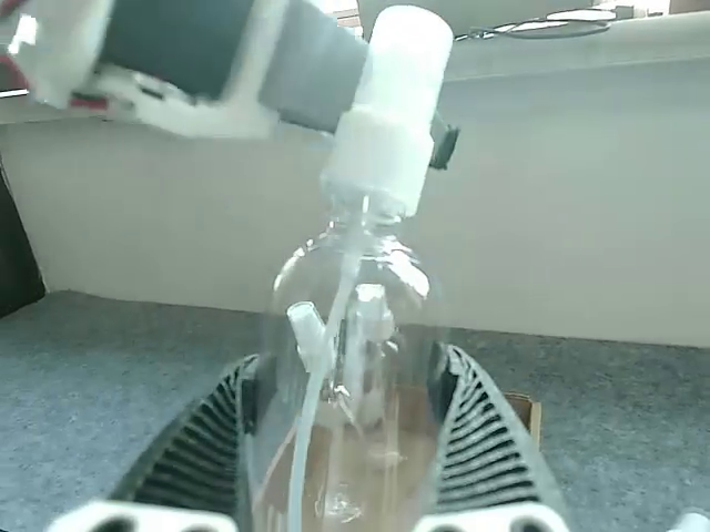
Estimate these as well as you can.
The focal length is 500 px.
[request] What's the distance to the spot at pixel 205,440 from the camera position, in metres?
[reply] 0.092
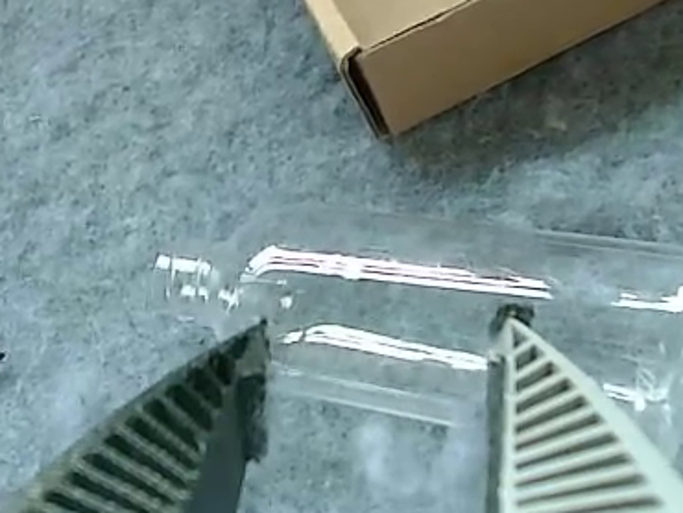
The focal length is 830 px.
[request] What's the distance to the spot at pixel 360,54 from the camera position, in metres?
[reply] 0.170
